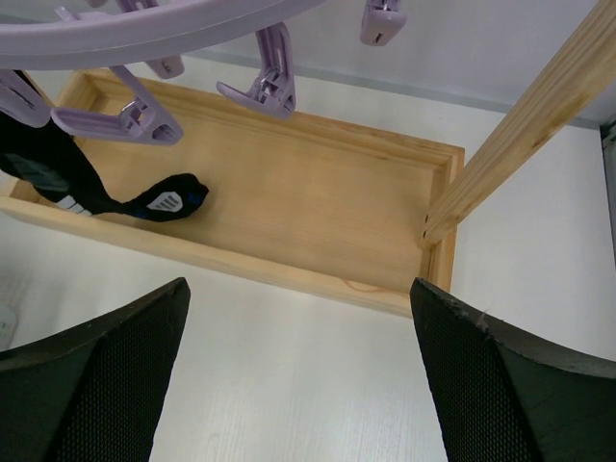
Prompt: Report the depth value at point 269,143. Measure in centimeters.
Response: approximately 55.9 cm

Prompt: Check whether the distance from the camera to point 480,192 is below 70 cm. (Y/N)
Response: Y

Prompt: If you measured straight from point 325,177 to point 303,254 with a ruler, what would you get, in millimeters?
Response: approximately 120 mm

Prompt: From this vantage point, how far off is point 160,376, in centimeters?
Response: approximately 11.9 cm

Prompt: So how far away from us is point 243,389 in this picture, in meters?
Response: approximately 0.439 m

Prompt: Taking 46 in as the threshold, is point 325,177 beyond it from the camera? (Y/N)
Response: N

